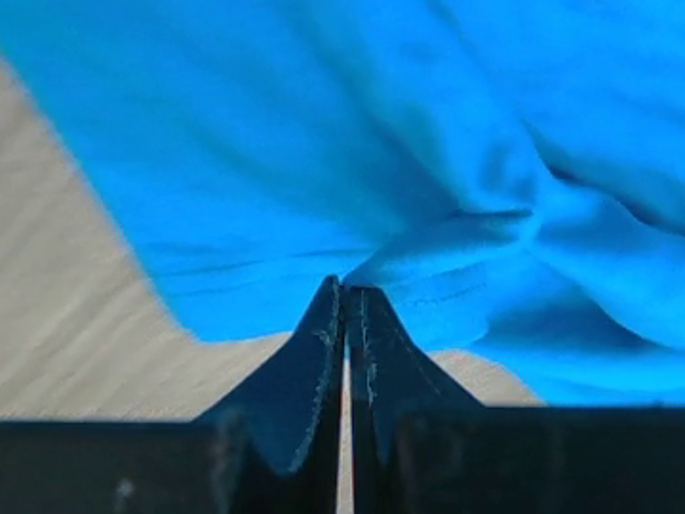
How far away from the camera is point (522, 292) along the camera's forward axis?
0.659 feet

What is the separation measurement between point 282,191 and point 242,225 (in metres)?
0.02

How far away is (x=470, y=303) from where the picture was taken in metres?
0.20

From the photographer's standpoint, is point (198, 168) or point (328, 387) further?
point (198, 168)

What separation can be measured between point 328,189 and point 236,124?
2.7cm

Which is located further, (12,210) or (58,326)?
(58,326)

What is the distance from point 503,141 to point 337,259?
57mm

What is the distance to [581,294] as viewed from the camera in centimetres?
20.4

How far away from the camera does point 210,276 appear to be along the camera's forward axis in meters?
0.21

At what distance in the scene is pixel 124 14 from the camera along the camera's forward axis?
154 mm

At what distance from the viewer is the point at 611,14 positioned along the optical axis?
0.16 meters

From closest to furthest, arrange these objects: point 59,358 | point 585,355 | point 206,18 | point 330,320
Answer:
point 330,320, point 206,18, point 585,355, point 59,358

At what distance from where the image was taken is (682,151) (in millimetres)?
184

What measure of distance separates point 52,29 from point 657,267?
0.15m

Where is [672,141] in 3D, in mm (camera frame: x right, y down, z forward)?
(83, -29, 182)

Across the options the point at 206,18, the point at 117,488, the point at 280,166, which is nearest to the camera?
the point at 117,488

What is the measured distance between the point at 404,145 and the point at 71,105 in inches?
3.07

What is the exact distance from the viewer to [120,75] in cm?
16.5

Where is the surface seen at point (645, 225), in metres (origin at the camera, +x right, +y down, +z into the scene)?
(0.078, -0.008, 0.190)

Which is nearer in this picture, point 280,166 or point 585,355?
point 280,166

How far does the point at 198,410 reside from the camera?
25.8 centimetres

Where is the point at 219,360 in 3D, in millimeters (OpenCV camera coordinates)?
(-38, 32, 240)

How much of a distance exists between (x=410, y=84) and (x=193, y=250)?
0.262 feet
